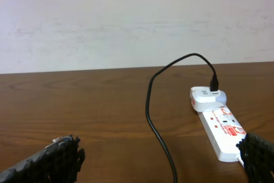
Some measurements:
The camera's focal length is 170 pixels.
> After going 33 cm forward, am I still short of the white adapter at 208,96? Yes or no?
no
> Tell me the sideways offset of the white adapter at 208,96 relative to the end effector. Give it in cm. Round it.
11 cm to the right
